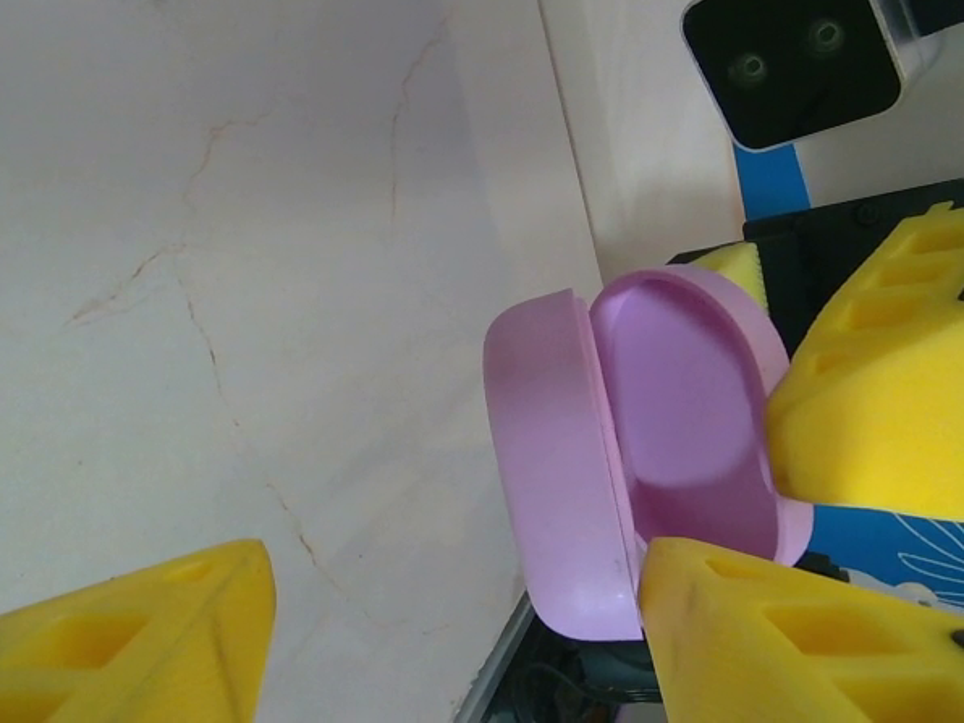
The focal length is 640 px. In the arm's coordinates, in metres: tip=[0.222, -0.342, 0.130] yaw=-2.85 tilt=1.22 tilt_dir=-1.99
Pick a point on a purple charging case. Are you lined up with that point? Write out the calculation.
Purple charging case: pixel (641, 465)
Where the gripper would land if it went straight down: (33, 568)
Error right in the image: about 0.027 m
Error up in the image: about 0.017 m
Image right, in the arm's axes = (cos(yaw), sin(yaw)) = (cos(-2.85), sin(-2.85)) = (-0.958, -0.287)
Image up, in the arm's axes = (-sin(yaw), cos(yaw)) = (0.287, -0.958)
Move = error right * image right + error up * image up = 0.027 * (-0.958, -0.287) + 0.017 * (0.287, -0.958) = (-0.021, -0.024) m
Goal = tip + move = (0.222, -0.342) + (-0.021, -0.024) = (0.201, -0.366) m
Length of the move = sqrt((-0.021)^2 + (-0.024)^2) = 0.032 m
Lined up (within 0.02 m)? 0.032 >= 0.02, so no
